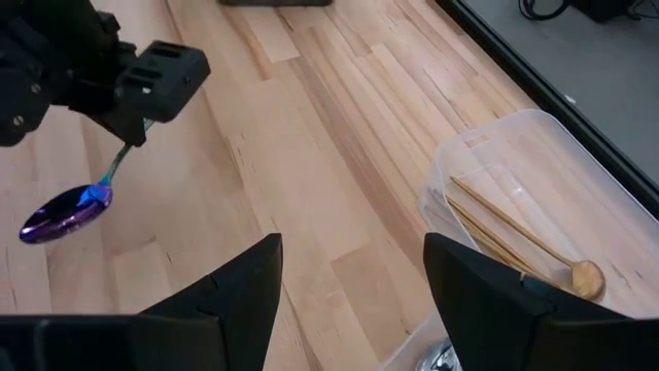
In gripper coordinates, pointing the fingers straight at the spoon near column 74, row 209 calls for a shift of 8 inches to the left and 2 inches down.
